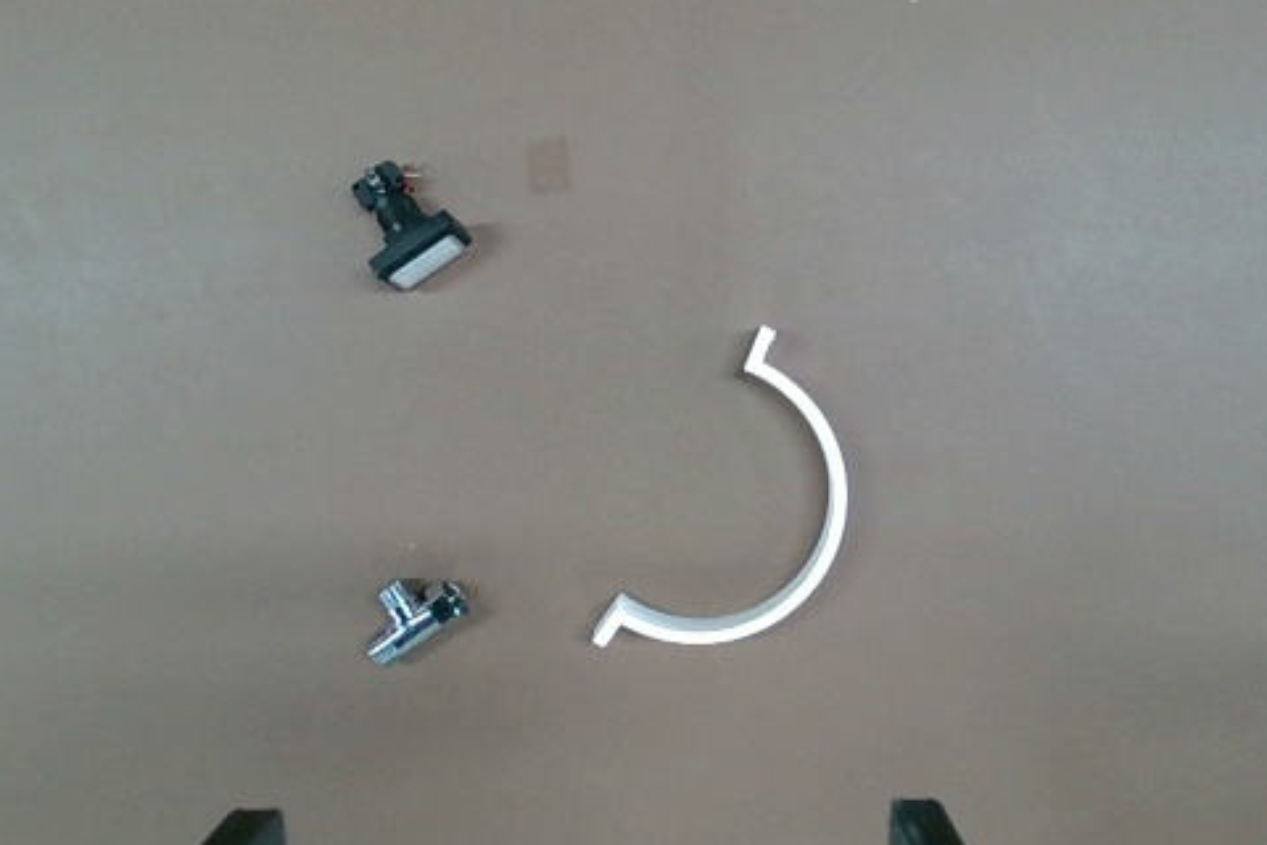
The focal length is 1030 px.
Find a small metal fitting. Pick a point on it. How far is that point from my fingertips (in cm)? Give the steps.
Where the fingertips would meet: at (593, 828), depth ≈ 16.4 cm
Small metal fitting: at (418, 619), depth ≈ 55.7 cm
Ahead = object depth − fingertip depth = 55.7 − 16.4 = 39.3 cm
Right of the fingertips ≈ -12.0 cm
Down from the fingertips ≈ 3.4 cm
Straight-line distance = √(ahead² + right² + down²) = √(39.3² + (-12.0)² + 3.4²) = 41.2 cm
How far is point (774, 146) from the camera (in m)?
0.549
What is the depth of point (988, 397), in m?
0.553
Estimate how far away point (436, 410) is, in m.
0.566
